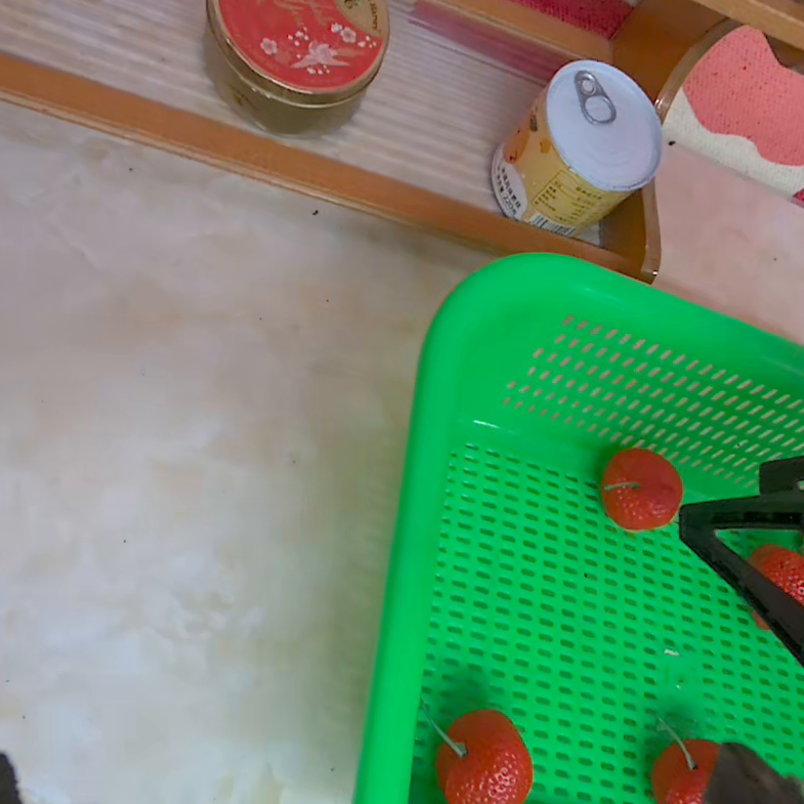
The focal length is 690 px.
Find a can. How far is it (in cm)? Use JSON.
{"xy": [300, 22], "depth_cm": 36.1}
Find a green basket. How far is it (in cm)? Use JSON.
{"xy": [553, 619], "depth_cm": 33.2}
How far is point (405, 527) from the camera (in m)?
0.23
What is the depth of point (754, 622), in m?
0.36
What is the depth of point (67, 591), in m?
0.28
